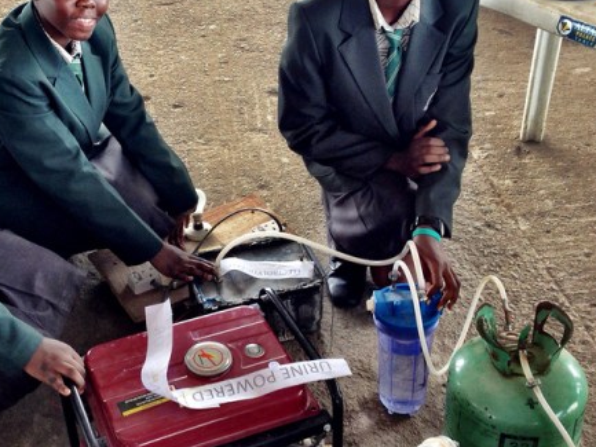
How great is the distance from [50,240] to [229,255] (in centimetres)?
51

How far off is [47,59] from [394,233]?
1011mm

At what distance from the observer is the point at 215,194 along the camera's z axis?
311cm

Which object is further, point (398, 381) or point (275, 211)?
point (275, 211)

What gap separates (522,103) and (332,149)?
1449mm

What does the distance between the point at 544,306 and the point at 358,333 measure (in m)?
0.85

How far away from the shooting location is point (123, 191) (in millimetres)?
2564

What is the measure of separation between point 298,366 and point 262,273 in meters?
0.39

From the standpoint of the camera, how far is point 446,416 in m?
2.00

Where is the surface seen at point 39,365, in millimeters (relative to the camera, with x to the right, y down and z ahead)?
(-525, 288, 1840)

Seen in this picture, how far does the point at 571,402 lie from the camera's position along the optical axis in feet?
6.03

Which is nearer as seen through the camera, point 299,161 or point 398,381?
point 398,381

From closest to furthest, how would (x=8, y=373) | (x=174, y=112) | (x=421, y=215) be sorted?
(x=8, y=373) → (x=421, y=215) → (x=174, y=112)

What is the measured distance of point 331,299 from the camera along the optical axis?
266 cm

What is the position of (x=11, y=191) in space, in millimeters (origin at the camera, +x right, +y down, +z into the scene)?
(-777, -86, 2455)

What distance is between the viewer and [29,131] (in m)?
2.21

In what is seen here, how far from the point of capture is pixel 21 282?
2.21m

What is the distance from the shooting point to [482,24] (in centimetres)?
422

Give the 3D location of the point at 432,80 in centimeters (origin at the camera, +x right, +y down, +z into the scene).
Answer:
(34, -36, 238)

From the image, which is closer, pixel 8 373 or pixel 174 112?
pixel 8 373

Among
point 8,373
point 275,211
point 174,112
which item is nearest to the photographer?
point 8,373

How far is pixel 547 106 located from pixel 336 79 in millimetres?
1205

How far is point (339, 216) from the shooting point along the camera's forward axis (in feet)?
8.38
